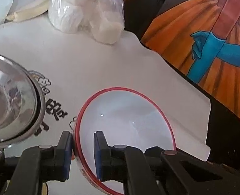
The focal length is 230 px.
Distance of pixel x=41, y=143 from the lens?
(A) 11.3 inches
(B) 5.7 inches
(A) 11.3 inches
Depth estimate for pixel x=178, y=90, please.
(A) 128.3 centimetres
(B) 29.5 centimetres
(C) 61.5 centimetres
(C) 61.5 centimetres
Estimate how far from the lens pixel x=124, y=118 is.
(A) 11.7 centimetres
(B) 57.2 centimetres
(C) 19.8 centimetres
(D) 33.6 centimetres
(C) 19.8 centimetres
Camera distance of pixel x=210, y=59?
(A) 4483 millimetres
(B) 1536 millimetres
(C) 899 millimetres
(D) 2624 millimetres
(C) 899 millimetres
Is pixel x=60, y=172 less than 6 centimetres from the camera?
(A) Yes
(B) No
(B) No
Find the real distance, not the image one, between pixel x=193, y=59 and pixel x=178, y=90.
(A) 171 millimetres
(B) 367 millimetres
(B) 367 millimetres
